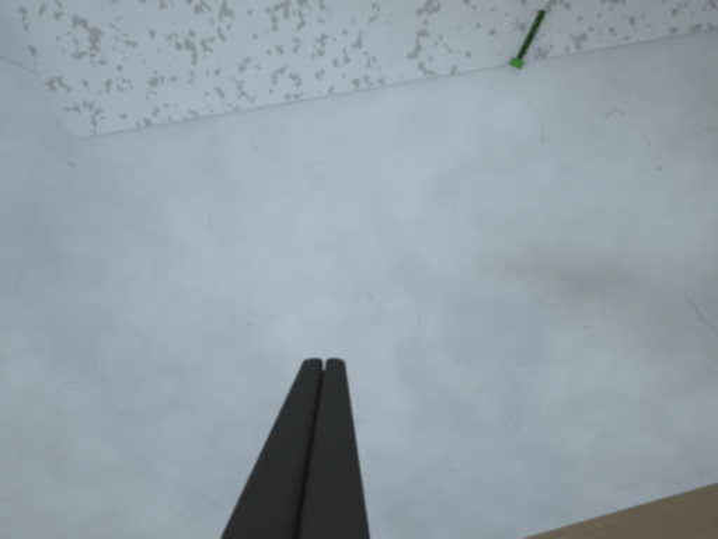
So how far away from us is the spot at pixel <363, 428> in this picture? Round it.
The spot at pixel <363, 428> sits about 26 cm away.

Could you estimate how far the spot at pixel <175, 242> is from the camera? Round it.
Roughly 22 cm from the viewpoint.

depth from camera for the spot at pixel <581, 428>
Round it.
26 cm or so.

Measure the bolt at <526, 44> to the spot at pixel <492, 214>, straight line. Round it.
Just about 7 cm.

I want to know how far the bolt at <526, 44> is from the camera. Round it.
Estimated at 17 cm.

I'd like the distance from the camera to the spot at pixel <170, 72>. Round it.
Its depth is about 18 cm.

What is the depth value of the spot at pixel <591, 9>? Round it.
The spot at pixel <591, 9> sits about 17 cm away.

